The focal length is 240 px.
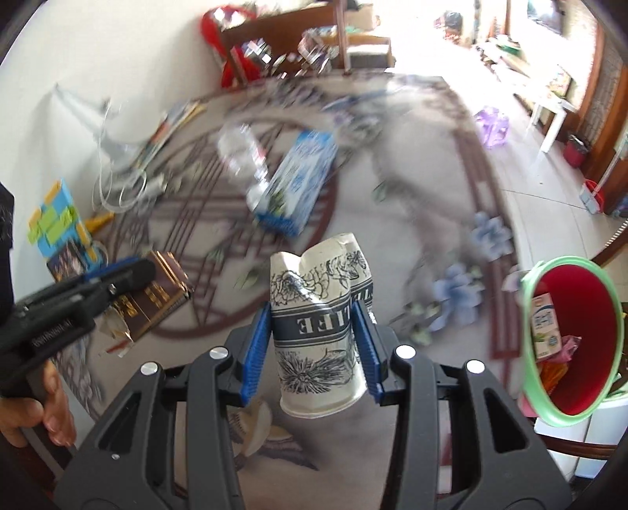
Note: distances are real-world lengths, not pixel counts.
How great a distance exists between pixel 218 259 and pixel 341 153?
22.6 centimetres

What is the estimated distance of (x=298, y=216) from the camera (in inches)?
10.31

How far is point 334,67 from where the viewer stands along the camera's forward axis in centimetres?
154.2

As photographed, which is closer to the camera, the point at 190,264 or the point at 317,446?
the point at 317,446

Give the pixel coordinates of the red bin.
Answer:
(570,337)

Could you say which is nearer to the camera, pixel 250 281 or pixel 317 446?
pixel 317 446

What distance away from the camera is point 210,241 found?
301 millimetres

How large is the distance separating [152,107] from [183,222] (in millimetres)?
412

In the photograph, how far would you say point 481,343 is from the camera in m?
0.174

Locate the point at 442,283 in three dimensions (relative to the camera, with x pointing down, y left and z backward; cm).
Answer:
(3.7, -13.1, -21.6)

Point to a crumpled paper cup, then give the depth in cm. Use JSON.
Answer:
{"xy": [318, 325], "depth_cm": 9.7}

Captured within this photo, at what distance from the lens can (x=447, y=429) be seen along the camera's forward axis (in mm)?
144

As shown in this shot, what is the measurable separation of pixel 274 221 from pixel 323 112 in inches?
10.94

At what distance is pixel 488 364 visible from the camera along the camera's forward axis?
0.162 metres

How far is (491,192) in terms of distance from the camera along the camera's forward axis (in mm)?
253

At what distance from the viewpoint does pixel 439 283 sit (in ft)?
0.710

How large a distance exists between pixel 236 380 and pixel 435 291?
0.680ft

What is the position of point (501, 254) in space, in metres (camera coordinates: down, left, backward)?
(0.010, -0.213, -0.210)
